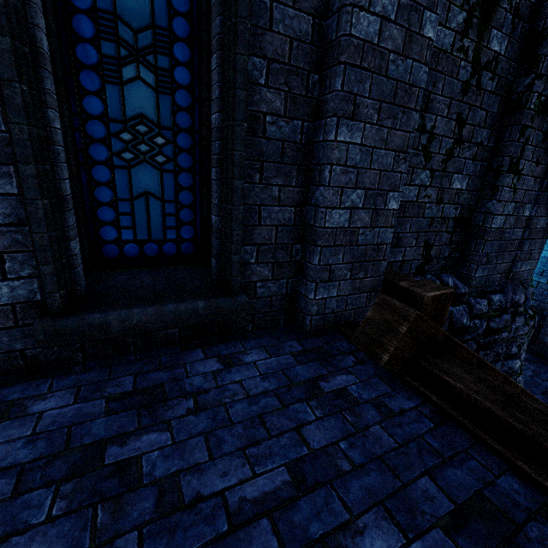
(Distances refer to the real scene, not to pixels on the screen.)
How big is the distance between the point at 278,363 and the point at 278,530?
1244mm

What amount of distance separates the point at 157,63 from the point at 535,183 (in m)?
5.10

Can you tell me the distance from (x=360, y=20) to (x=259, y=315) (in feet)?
8.75

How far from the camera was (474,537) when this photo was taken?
1317 millimetres

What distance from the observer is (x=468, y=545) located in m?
1.29

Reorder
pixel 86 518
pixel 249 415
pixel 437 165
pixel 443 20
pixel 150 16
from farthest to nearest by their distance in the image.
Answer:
pixel 437 165
pixel 443 20
pixel 150 16
pixel 249 415
pixel 86 518

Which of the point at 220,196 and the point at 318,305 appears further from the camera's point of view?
the point at 318,305

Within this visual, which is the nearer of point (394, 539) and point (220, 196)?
point (394, 539)

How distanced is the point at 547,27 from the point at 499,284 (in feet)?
11.0

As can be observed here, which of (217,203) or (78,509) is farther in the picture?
(217,203)

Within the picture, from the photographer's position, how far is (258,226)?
2.60 metres

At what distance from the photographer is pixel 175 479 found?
1463 millimetres

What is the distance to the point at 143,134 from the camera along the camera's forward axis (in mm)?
2342

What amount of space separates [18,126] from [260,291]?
6.86 ft

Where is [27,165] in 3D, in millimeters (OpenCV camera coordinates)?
(-1399, -615, 1557)

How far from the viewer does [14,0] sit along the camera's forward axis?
4.61 ft

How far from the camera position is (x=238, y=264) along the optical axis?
2.33m

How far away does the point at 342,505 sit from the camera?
4.61 ft

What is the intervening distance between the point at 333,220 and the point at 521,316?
4.42 meters

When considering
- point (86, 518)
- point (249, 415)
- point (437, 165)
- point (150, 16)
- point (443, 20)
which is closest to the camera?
point (86, 518)

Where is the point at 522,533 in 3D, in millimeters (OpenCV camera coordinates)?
(1222, 1276, 1346)

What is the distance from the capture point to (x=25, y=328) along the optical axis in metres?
2.03

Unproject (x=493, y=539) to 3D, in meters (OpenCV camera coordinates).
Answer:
(1.05, 1.27, 1.31)
